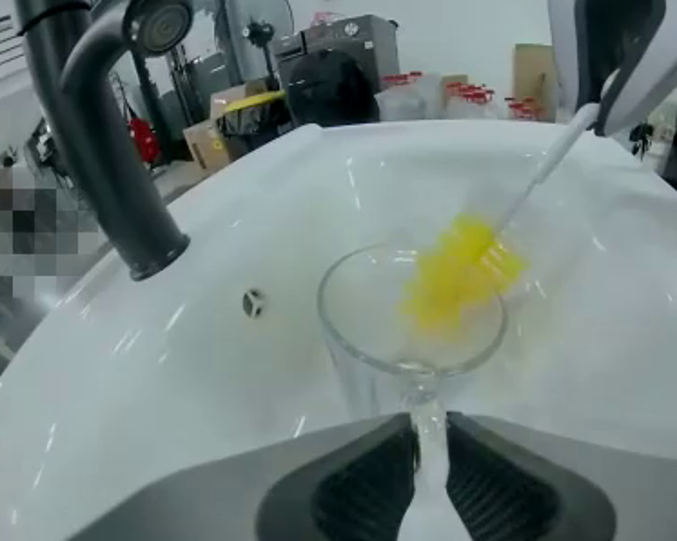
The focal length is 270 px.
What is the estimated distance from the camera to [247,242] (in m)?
0.189

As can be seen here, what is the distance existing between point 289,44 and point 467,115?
43.42 inches

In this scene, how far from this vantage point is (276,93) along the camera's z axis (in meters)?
1.836

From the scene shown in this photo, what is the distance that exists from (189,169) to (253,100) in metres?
1.518

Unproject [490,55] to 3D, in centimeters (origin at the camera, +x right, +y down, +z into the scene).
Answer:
(96.9, -158.4, 146.8)

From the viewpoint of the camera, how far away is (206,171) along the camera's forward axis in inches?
103.07

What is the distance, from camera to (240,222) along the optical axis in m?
0.202

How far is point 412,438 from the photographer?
0.316 feet

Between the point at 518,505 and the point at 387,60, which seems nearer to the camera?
the point at 518,505

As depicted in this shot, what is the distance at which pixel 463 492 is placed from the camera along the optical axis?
0.071 metres

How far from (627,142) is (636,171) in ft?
6.726

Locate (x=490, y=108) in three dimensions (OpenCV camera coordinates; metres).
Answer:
(0.699, -0.828, 1.098)

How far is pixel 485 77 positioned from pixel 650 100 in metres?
2.196

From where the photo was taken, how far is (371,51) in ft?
4.064

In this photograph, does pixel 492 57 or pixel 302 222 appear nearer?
pixel 302 222

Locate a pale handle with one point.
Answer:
(545, 173)

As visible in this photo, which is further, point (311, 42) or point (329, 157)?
point (311, 42)

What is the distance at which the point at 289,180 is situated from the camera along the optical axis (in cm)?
24.9
